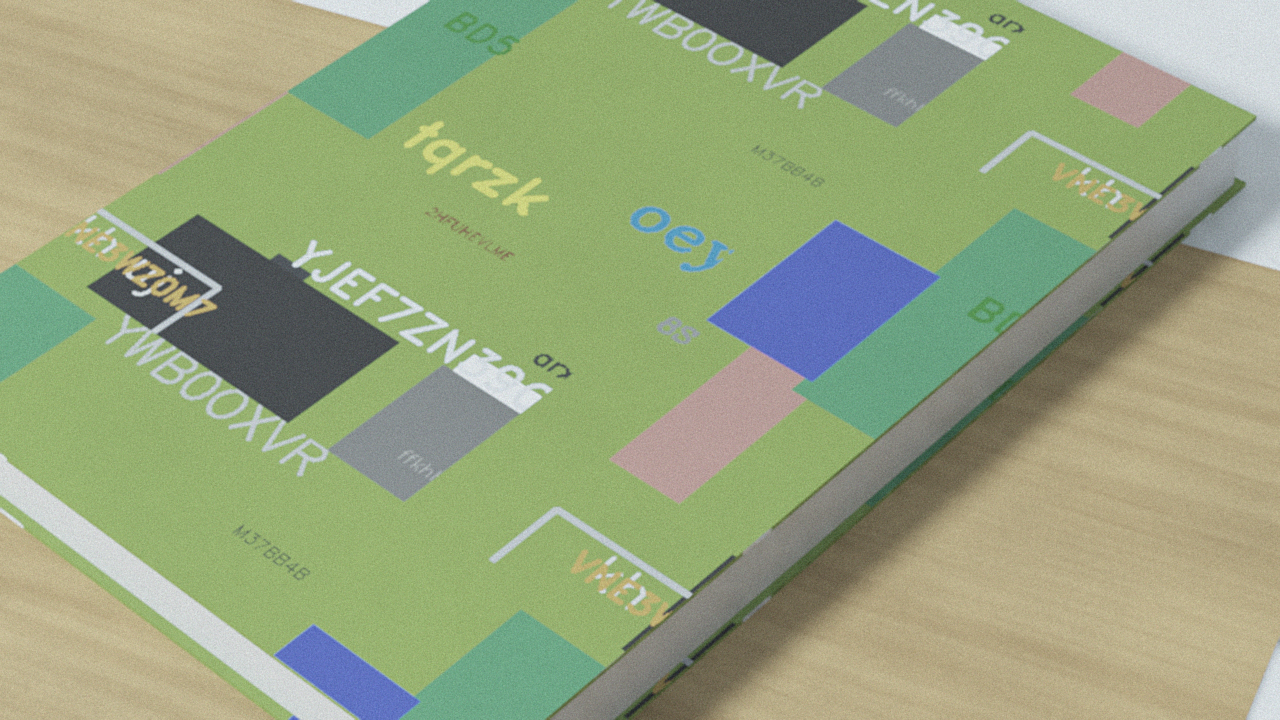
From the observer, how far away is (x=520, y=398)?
466mm

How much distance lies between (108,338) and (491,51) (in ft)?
0.324

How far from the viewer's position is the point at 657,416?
0.463 meters

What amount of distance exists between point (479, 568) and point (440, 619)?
1.2 centimetres

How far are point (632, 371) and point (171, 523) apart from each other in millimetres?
79

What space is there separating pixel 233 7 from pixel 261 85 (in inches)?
1.06

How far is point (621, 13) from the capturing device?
54.2 cm

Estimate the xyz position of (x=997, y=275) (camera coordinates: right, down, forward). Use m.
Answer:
(0.061, -0.014, 0.486)

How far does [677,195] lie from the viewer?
503mm

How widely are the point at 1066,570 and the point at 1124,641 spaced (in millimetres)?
17

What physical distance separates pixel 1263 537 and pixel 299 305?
0.539 feet

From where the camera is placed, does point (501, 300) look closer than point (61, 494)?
No

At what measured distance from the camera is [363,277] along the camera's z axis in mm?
489

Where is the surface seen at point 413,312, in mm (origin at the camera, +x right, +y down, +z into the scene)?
(-38, -8, 482)

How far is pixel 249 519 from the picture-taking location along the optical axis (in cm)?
44.8

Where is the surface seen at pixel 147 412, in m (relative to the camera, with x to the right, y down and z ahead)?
(-0.080, 0.009, 0.466)

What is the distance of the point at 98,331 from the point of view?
480 millimetres

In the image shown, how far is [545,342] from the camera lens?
47.6 cm

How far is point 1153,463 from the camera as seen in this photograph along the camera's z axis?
0.476 meters
